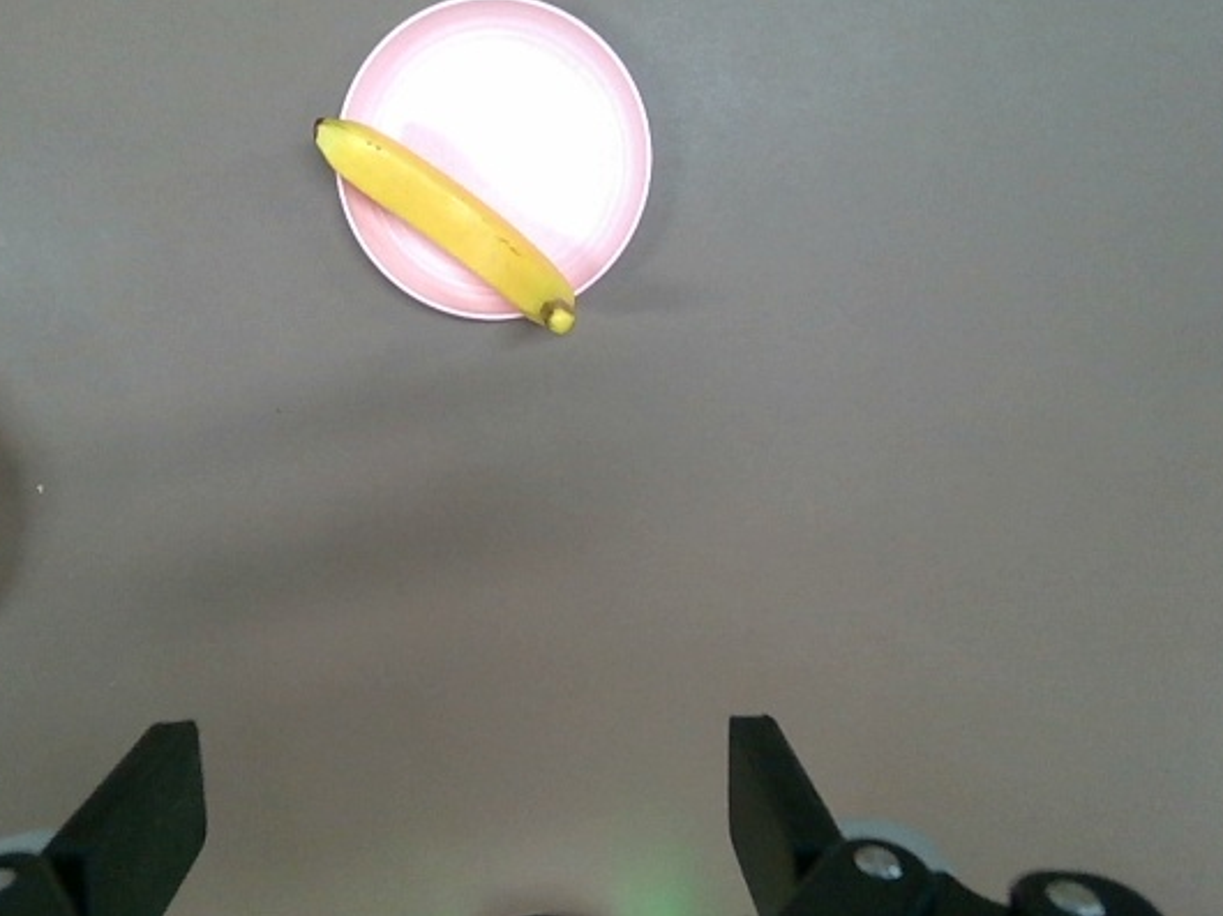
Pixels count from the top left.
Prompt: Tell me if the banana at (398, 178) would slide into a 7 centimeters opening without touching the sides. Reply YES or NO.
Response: YES

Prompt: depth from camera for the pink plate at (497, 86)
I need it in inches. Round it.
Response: About 22 inches

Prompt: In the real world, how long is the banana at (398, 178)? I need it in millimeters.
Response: About 187 millimeters

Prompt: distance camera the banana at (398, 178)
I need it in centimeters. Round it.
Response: About 53 centimeters

